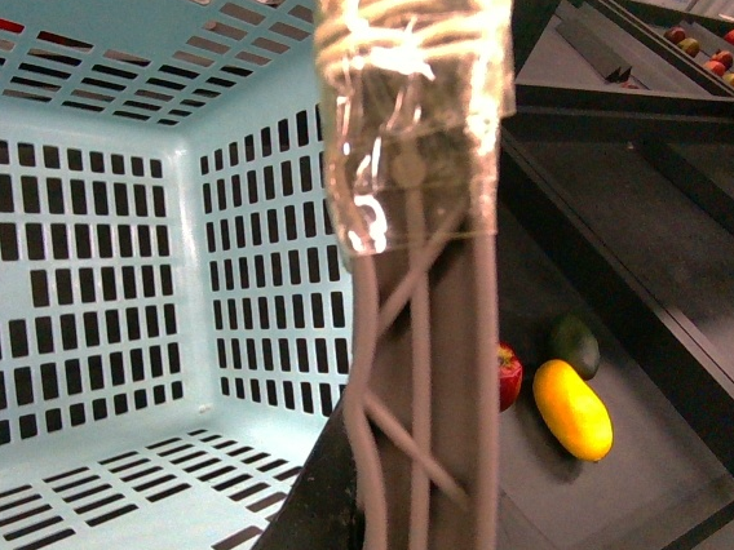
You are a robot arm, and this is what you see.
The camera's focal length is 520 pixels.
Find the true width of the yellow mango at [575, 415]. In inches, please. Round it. 3 inches
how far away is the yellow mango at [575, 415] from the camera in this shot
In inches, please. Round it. 23 inches
